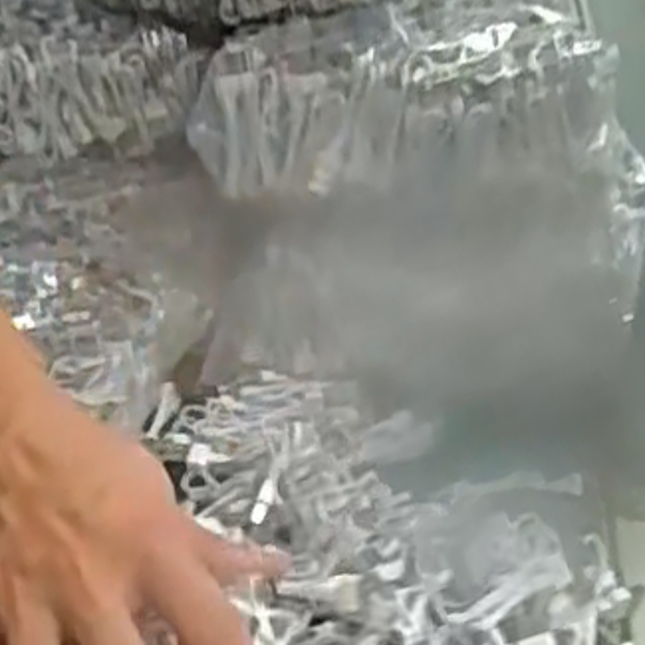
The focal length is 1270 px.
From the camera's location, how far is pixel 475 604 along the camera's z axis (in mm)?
507

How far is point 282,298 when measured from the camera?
0.68m

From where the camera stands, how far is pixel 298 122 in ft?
2.20

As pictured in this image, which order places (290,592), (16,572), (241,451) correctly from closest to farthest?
(16,572) < (290,592) < (241,451)

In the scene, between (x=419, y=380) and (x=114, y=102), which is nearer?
(x=419, y=380)

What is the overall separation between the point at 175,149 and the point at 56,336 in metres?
0.19

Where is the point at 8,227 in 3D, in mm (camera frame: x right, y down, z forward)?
(-176, -53, 712)

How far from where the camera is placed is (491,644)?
1.616ft

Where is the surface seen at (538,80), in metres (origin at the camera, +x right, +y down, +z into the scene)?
(0.110, -0.123, 0.658)

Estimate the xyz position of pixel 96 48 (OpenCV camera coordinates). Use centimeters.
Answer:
(-12.9, -15.5, 72.6)

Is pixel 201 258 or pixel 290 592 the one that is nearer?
pixel 290 592

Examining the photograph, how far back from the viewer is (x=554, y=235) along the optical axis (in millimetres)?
676

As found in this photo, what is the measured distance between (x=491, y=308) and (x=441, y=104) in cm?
10.8

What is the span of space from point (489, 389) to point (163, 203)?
0.21m

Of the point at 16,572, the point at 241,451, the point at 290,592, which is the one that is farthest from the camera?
the point at 241,451

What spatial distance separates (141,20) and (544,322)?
29.0 centimetres

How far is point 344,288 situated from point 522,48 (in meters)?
0.15

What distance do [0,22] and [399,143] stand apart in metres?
0.25

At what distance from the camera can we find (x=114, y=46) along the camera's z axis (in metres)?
0.73

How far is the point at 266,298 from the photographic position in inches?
26.94

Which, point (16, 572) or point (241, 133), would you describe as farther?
point (241, 133)

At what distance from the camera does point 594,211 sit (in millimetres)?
674

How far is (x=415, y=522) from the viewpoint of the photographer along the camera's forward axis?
0.52m
